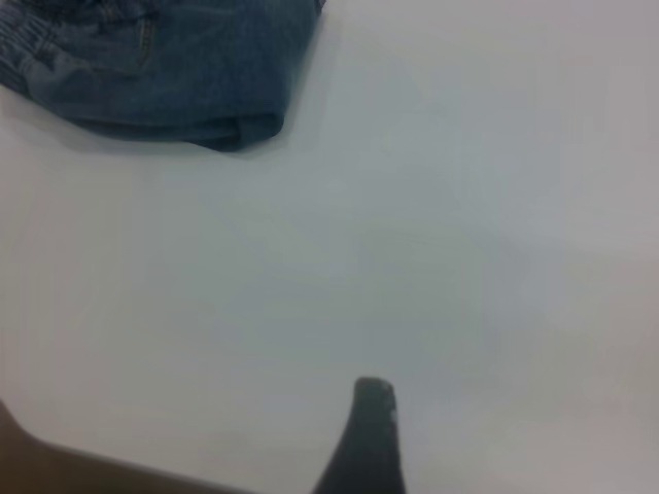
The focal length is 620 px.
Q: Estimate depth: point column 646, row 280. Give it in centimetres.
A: Roughly 43.0 centimetres.
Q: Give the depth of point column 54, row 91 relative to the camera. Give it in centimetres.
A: Looks like 49.3 centimetres.
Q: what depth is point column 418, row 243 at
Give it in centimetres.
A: About 44.4 centimetres from the camera.
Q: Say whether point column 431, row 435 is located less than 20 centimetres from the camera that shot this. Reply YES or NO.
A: NO
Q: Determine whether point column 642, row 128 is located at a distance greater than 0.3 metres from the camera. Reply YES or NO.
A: YES
